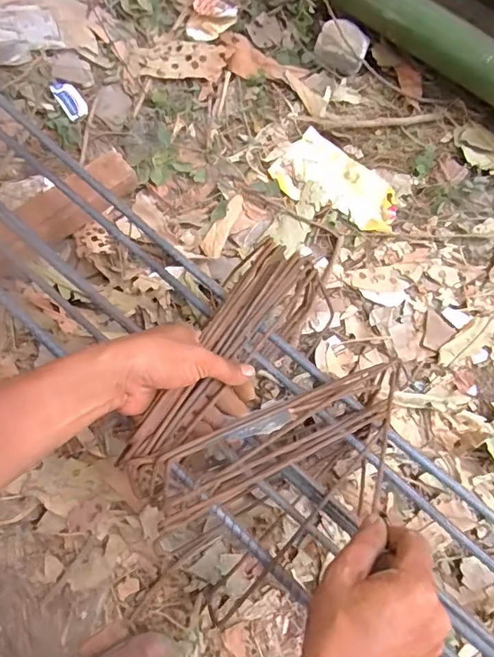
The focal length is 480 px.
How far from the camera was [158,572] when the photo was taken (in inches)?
20.22

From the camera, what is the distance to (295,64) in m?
0.711

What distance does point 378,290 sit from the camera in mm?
647

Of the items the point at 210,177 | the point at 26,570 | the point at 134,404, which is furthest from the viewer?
the point at 210,177

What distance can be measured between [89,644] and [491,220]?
72.1 centimetres

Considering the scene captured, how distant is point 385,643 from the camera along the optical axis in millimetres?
304

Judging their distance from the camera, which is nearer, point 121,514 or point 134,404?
point 134,404

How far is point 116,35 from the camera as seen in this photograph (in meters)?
0.740

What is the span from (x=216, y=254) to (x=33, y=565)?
42.7 cm

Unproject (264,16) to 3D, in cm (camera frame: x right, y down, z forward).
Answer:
(2.6, -48.6, 73.6)

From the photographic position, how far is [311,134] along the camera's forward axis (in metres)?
0.708

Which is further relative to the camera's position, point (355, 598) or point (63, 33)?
point (63, 33)

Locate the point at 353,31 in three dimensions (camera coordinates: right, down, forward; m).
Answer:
(0.155, -0.434, 0.691)

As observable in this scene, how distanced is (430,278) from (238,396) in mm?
363

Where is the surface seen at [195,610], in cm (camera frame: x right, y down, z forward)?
(-5.4, 29.7, 50.3)

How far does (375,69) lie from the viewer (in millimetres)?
721

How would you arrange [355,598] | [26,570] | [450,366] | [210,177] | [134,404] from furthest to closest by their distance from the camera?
[210,177]
[450,366]
[26,570]
[134,404]
[355,598]

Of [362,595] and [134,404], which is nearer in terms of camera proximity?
[362,595]

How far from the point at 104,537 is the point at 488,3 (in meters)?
0.831

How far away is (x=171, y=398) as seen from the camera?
16.49 inches

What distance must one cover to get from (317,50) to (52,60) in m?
0.401

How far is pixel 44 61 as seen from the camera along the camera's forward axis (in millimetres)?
720

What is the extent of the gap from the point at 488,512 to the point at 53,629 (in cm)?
45.8
